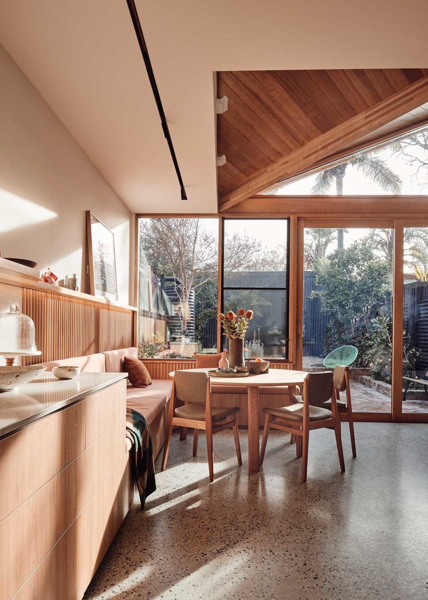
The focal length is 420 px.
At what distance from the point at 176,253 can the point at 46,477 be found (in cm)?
484

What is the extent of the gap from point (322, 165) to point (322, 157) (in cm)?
118

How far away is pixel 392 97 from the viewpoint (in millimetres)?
3568

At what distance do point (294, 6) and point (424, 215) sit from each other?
179 inches

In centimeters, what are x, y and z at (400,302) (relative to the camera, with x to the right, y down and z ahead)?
(258, 4, 584)

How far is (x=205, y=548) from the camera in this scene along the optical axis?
2324 millimetres

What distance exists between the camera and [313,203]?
235 inches

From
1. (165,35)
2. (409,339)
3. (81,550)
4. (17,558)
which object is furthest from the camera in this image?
(409,339)

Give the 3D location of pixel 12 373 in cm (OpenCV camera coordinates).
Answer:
(-81, 30, 170)

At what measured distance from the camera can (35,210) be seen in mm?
2943

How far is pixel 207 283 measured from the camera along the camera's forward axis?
608 cm

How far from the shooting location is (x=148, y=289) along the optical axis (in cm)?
611

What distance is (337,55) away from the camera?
2537mm

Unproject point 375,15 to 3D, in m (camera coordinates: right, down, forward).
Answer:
(0.83, -1.46, 2.17)

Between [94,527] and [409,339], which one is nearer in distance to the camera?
[94,527]

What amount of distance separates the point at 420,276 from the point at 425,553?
4.32m

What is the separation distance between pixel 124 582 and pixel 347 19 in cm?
302

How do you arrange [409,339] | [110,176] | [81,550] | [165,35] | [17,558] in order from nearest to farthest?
[17,558]
[81,550]
[165,35]
[110,176]
[409,339]

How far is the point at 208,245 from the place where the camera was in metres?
6.10

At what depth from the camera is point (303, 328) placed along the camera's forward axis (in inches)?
235

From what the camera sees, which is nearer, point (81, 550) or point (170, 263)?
point (81, 550)

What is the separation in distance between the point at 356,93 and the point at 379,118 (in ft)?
1.03

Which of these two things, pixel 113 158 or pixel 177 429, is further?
pixel 177 429
